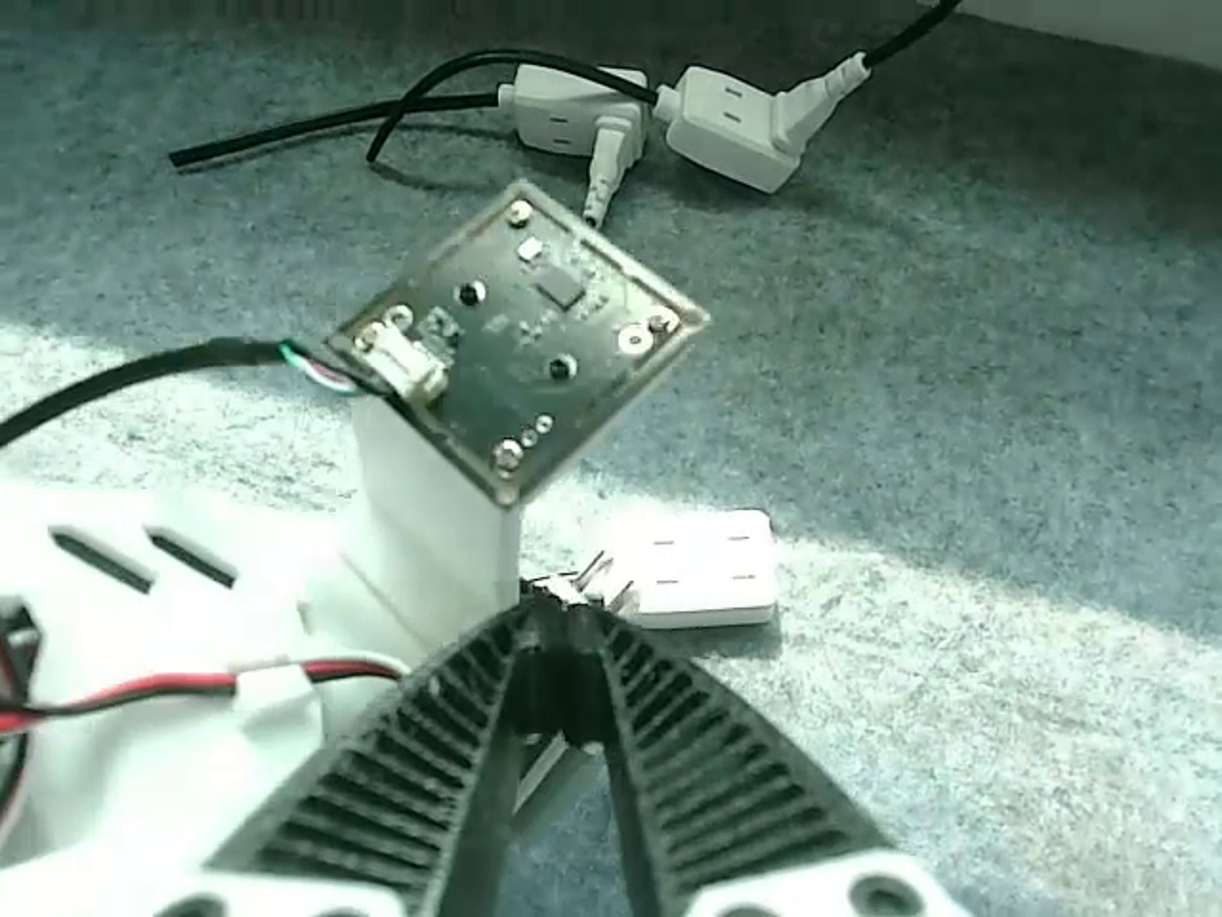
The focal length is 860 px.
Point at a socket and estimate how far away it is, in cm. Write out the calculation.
Pixel: (703, 570)
Endpoints: (583, 569), (774, 569)
Size in the image = 774 - 583 = 191 px
Real size ≈ 5.6 cm
Distance = focal length * real size / size in the image = 860 * 5.6 / 191 = 25.2 cm
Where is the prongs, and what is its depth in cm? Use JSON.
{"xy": [581, 577], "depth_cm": 25.6}
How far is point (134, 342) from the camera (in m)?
0.295
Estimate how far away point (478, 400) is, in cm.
11.2
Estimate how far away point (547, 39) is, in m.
0.367
